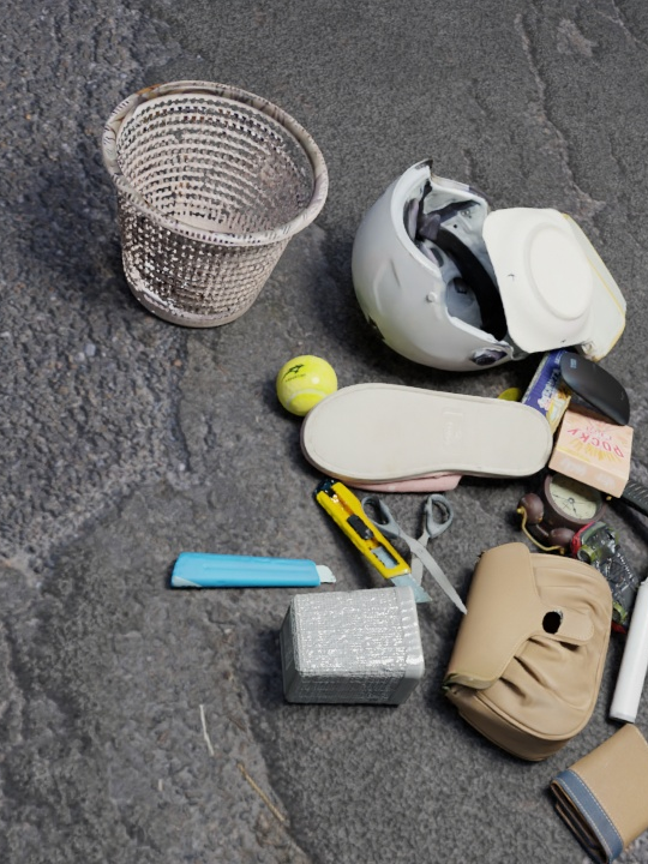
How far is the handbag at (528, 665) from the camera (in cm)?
106.9
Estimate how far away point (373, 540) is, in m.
1.08
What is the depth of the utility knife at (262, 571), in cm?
106.3
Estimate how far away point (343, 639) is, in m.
0.97
